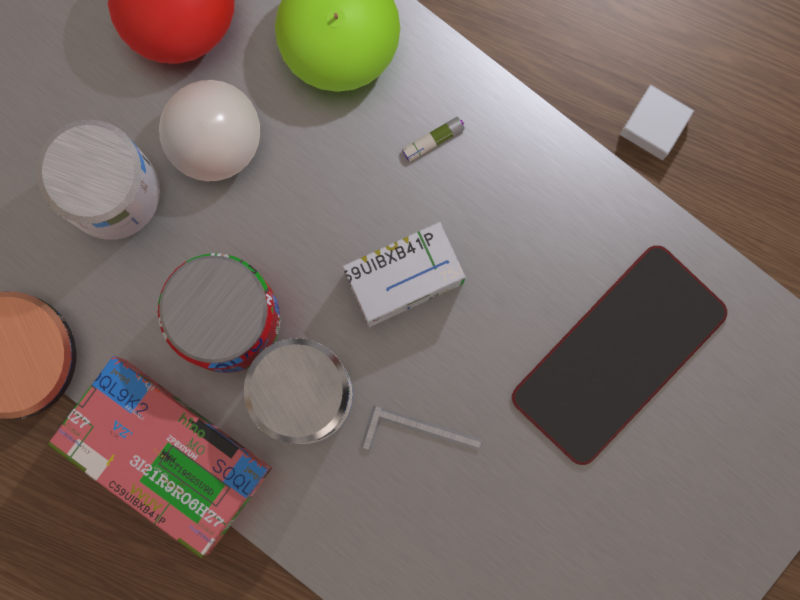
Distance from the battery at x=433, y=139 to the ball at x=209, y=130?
0.16 meters
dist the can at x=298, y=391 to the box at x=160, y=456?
0.11 meters
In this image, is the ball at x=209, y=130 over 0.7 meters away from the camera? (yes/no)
yes
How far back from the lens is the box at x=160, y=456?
1.49 meters
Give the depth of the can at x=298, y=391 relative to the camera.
1.44 meters
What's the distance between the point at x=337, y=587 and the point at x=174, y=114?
0.34 meters
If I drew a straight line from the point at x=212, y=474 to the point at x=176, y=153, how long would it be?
0.21 meters
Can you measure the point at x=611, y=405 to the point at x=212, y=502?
0.28 meters
